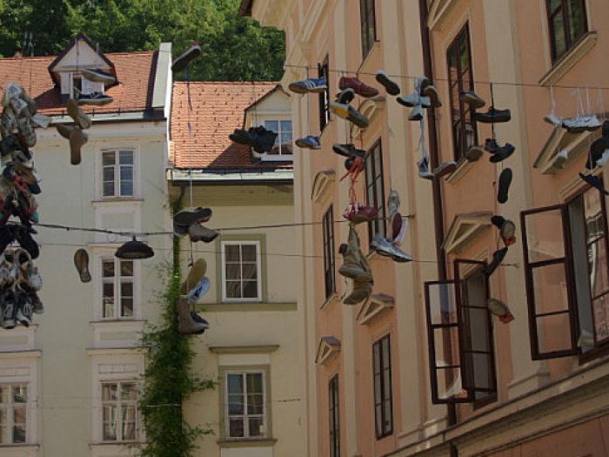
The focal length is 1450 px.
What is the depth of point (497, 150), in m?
13.211
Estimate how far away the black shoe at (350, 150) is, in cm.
1543.8
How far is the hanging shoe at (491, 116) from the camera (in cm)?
1337.5
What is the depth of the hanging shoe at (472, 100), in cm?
1279.7
